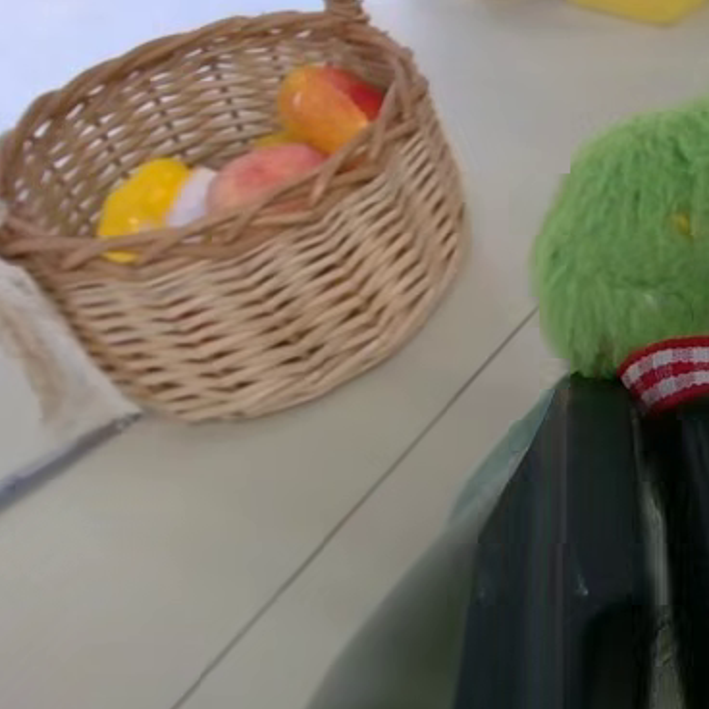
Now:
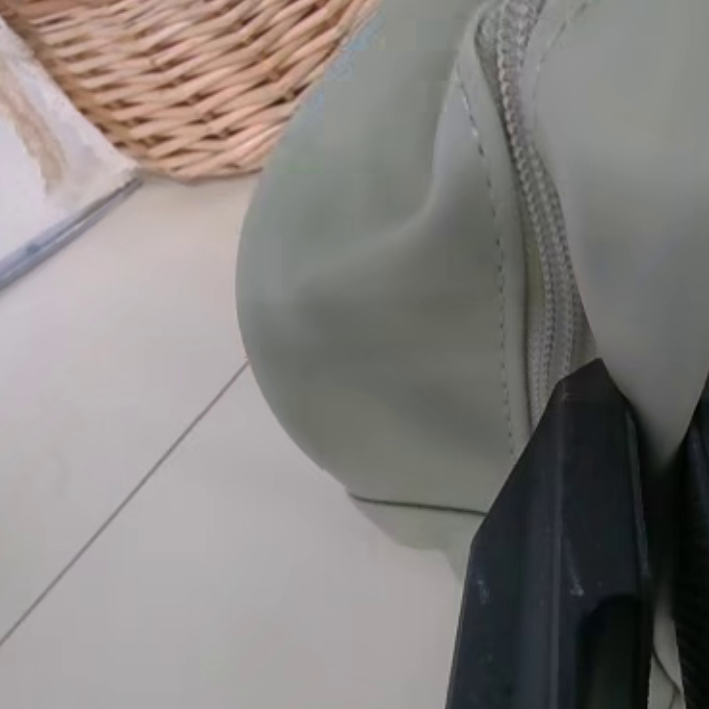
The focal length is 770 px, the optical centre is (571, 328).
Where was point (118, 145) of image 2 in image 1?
[124, 388]
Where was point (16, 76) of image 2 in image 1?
[36, 323]
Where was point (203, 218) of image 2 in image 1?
[201, 465]
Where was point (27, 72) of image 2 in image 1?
[49, 324]
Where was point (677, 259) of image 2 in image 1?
out of view
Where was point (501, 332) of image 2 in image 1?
out of view
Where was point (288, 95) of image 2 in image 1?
[303, 354]
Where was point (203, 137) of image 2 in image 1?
[213, 387]
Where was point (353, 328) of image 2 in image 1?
out of view
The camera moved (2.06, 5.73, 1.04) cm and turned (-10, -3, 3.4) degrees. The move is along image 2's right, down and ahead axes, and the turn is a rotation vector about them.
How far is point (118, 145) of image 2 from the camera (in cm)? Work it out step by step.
Match in image 1: (124, 388)
Lens distortion: small
With the camera's turn undone = (124, 388) rotated by (10, 3, -3.4) degrees = (177, 278)
Parallax in y = 278 - 145 = 133 px
Pixels from centre = 278 - 328 = -50 px
Depth = (focal length * move down - pixels from centre * move ahead) / parallax = (770 * 5.73 - (-50) * 1.04) / 133 = (4412.1 - (-52)) / 133 = 4464.1 / 133 = 33.6 cm
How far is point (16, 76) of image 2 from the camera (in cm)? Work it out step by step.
Match in image 1: (36, 323)
Lens distortion: too large to triangulate
Depth by eye: about 30.0 cm
